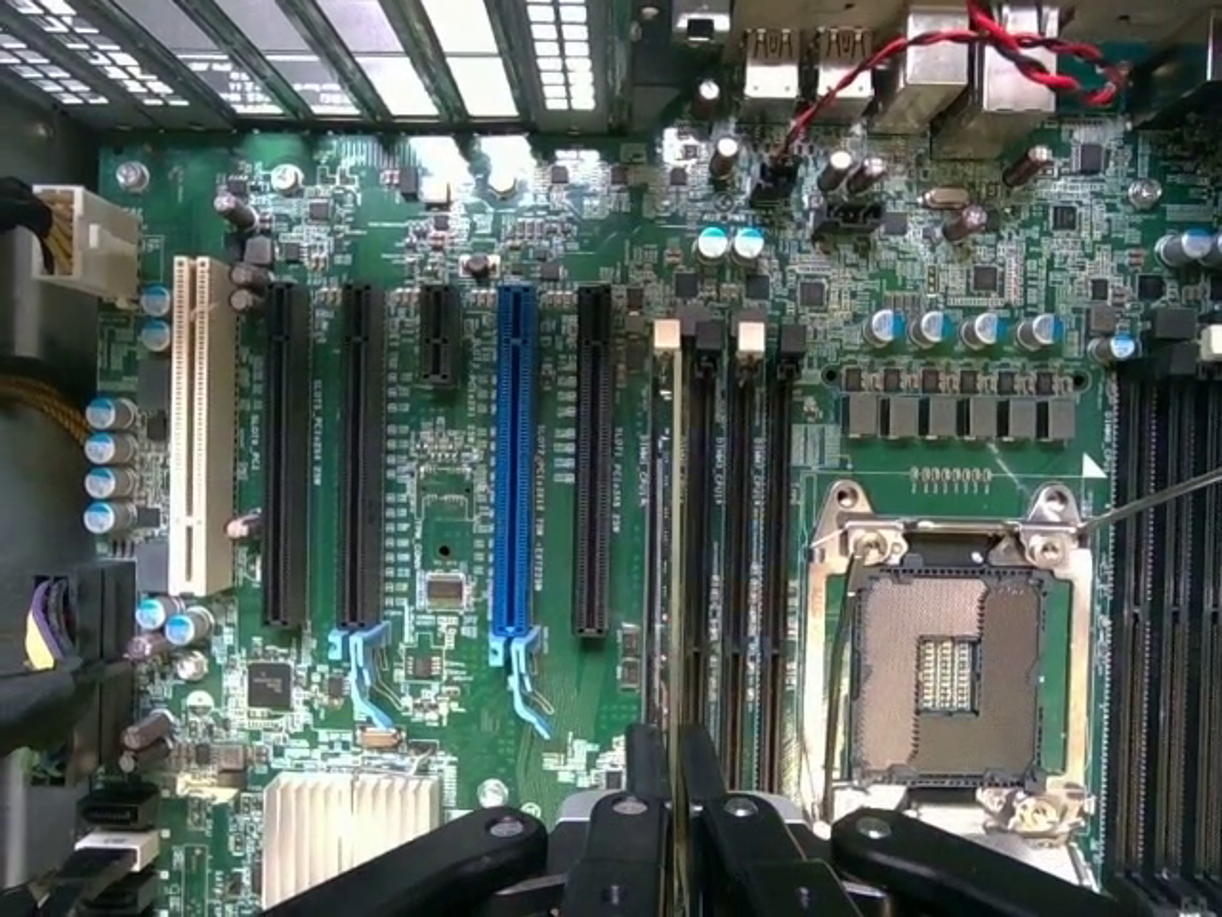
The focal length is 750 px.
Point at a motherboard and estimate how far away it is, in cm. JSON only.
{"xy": [510, 449], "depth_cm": 19.3}
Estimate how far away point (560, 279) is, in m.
0.202
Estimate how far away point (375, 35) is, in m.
0.159
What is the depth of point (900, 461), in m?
0.200
